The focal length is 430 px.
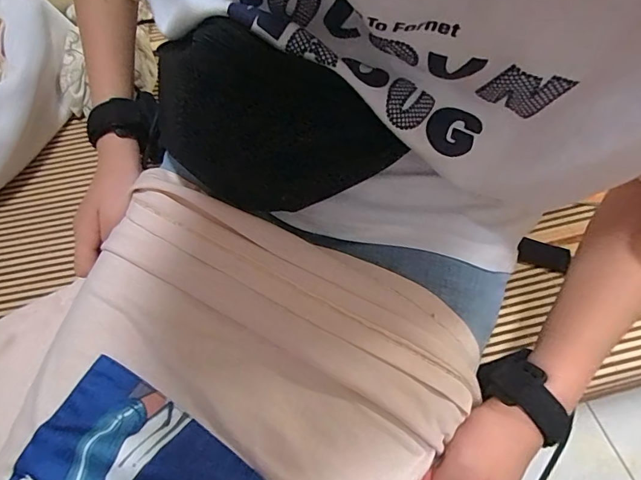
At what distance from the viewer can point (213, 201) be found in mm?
320

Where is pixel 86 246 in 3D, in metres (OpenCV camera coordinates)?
(-0.214, 0.006, 0.362)

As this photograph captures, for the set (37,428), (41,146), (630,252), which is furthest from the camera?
(41,146)

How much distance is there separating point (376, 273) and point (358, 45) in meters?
0.154

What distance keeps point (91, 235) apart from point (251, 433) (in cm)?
22.5

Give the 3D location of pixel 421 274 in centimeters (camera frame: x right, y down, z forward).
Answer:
(7.0, 2.5, 32.4)

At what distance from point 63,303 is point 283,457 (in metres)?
0.275

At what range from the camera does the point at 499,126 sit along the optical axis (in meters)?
0.285

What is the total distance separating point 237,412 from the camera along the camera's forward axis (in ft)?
0.898

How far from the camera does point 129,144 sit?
1.198ft

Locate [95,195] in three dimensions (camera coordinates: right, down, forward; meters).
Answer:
(-0.203, -0.040, 0.357)

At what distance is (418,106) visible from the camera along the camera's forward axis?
0.277 m

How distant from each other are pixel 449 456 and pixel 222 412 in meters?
0.156

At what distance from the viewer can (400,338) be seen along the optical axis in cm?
29.5

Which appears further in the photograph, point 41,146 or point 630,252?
point 41,146

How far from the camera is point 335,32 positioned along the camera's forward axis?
27.1 centimetres

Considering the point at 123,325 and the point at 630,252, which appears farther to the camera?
the point at 630,252

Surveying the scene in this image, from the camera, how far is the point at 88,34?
1.174 ft

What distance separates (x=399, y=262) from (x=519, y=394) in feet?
0.404

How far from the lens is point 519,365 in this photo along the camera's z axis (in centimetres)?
33.9

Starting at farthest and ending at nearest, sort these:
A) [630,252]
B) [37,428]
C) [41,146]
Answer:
1. [41,146]
2. [630,252]
3. [37,428]

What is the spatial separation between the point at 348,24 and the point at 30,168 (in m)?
0.426

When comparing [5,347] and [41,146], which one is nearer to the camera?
[5,347]
